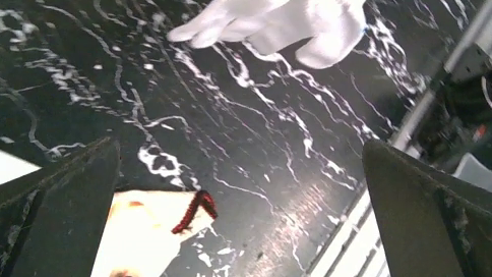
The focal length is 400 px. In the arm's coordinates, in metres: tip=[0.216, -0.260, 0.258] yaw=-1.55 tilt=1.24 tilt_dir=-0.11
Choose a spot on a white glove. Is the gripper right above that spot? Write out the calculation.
White glove: at (149, 223)
Spot straight below the gripper: (153, 199)
Gap right in the picture ≈ 0.000 m
Gap up in the picture ≈ -0.021 m
Picture right, in the arm's axes = (cos(yaw), sin(yaw)) = (cos(-1.55), sin(-1.55)) = (0.021, -1.000)
Picture up, in the arm's axes = (-sin(yaw), cos(yaw)) = (1.000, 0.021)
Move = gap right × picture right + gap up × picture up = 0.000 × (0.021, -1.000) + (-0.021) × (1.000, 0.021) = (-0.021, 0.000) m
New position = tip + move = (0.216, -0.260) + (-0.021, 0.000) = (0.195, -0.260) m
Distance to move = √((-0.021)² + 0.000²) = 0.021 m
Lined up (within 0.02 m)? 0.021 ≥ 0.02, so no
